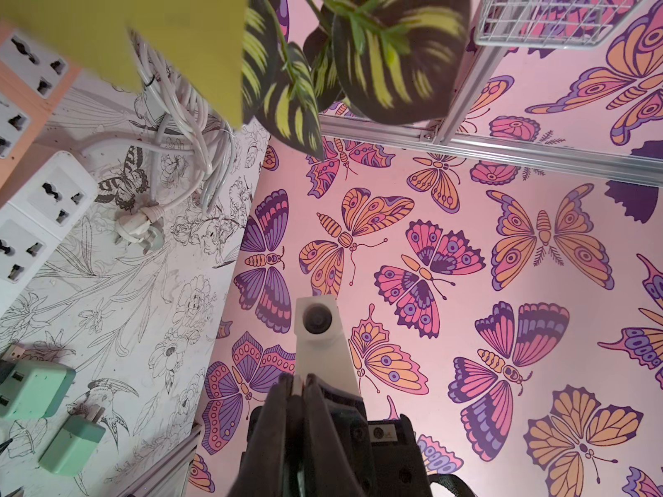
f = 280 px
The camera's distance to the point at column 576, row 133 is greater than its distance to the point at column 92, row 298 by 32.4 centimeters.
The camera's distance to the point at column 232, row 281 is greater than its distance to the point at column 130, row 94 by 39.9 centimeters.
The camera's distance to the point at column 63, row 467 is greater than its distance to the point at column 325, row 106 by 9.3 centimeters.
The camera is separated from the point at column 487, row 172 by 67.2 centimeters.
